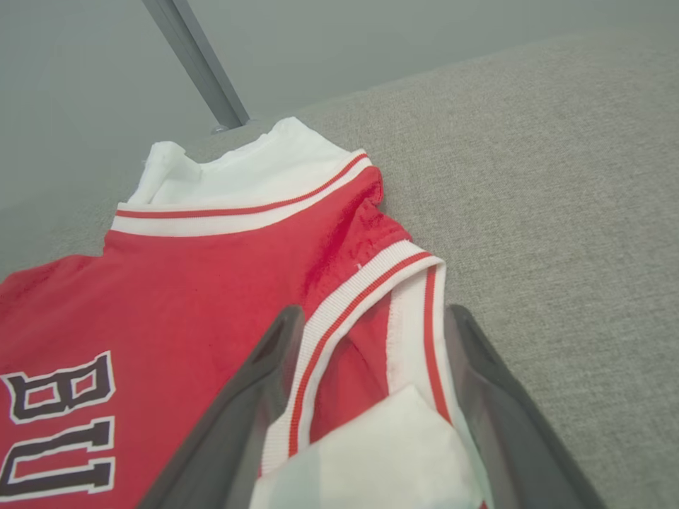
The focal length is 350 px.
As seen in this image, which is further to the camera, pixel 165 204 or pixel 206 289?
pixel 165 204

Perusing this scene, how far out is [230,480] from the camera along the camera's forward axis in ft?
0.193

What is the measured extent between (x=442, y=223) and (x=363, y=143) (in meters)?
0.094

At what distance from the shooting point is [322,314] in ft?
0.442

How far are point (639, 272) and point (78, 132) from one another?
0.790 m

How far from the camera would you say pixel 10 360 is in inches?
6.96

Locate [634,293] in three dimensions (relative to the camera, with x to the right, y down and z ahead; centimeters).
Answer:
(10.7, 1.4, 11.6)

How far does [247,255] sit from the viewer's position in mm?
173

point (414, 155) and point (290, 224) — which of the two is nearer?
point (290, 224)

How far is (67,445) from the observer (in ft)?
0.454

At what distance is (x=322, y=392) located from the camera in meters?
0.119

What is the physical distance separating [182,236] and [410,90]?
20.0 cm

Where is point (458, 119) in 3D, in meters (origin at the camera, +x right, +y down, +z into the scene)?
(0.075, -0.085, 0.220)

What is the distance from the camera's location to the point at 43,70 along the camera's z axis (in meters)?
0.561

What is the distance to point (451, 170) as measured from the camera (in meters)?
0.186

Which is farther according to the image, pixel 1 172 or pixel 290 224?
pixel 1 172

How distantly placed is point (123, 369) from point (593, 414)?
0.180 m

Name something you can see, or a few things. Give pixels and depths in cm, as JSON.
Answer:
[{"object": "metal bar", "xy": [197, 63], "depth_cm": 56.1}, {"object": "garment", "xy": [163, 305], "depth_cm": 16.8}]
